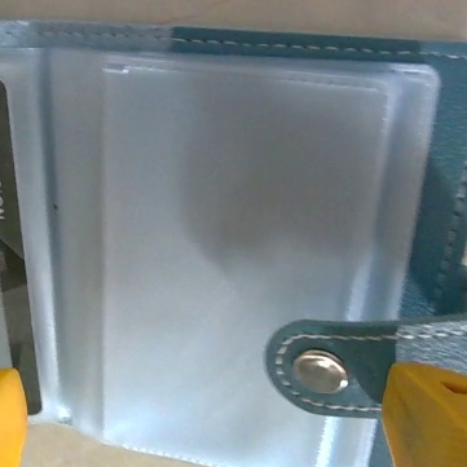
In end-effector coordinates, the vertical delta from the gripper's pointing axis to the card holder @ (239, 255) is 1.7 centimetres up.
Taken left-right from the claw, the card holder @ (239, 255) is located 0.8 centimetres to the right.
